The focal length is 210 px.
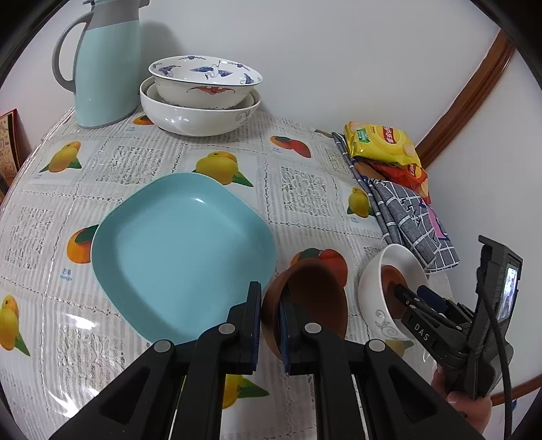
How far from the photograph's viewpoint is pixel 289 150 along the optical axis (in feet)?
1.131

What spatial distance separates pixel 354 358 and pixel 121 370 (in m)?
0.174

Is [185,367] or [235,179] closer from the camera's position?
[185,367]

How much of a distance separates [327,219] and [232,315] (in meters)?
0.230

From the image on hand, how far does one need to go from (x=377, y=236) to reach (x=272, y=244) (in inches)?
9.09

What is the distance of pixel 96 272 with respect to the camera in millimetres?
117

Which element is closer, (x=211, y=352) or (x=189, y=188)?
(x=211, y=352)

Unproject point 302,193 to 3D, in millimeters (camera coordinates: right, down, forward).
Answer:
(51, -62, 296)

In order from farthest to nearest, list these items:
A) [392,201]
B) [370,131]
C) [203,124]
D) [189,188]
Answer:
[370,131]
[392,201]
[203,124]
[189,188]

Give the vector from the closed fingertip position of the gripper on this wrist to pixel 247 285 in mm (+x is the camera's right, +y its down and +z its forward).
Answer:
(-18, 10, 51)

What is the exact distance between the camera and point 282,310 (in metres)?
0.092

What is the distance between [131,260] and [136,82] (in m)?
0.310

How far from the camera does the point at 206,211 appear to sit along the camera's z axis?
0.648 feet

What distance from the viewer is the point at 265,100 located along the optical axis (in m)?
0.387

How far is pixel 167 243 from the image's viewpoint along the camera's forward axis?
17.5 cm

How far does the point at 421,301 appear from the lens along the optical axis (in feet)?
0.546

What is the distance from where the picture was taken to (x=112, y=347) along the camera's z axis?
120 mm

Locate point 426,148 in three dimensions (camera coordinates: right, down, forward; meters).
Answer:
(0.527, -0.290, 0.492)

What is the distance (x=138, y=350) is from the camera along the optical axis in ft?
0.424

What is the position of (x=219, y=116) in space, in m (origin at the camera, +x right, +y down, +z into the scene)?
(-0.061, -0.149, 0.227)

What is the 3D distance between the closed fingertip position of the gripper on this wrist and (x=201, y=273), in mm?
73

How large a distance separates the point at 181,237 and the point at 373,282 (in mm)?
196

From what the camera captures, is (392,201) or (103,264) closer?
(103,264)

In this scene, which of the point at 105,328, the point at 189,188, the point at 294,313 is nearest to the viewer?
the point at 294,313

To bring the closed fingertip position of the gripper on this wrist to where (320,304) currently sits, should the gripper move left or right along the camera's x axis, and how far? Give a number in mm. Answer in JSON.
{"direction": "right", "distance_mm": 38}

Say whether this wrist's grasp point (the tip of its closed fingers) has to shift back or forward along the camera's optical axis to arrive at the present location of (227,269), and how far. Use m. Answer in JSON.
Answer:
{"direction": "forward", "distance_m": 0.053}

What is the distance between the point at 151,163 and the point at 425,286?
0.396 metres
